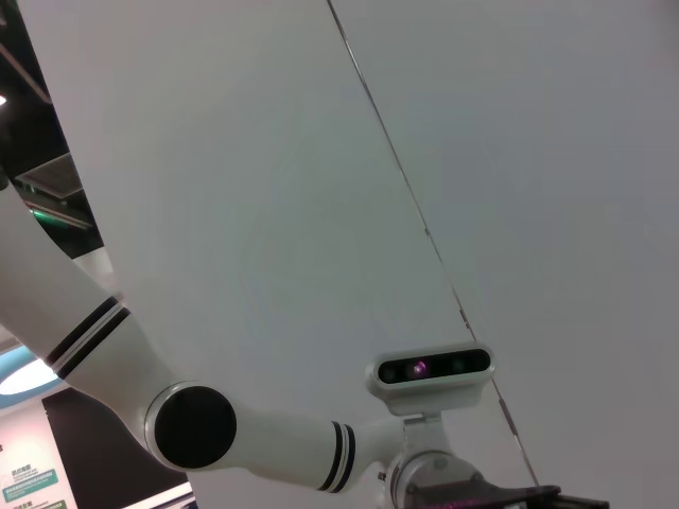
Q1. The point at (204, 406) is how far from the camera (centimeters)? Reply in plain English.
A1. The distance from the camera to the point at (204, 406) is 46 cm.

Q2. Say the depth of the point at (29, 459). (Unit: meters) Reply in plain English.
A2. The point at (29, 459) sits 2.17 m from the camera.

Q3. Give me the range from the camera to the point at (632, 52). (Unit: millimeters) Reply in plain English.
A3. The distance between the lens and the point at (632, 52) is 781 mm.

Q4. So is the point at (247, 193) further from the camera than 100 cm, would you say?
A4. No

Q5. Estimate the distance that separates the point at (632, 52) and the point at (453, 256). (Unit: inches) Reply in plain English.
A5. In the real scene, the point at (632, 52) and the point at (453, 256) are separated by 13 in, point to point.

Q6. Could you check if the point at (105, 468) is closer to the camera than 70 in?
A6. No

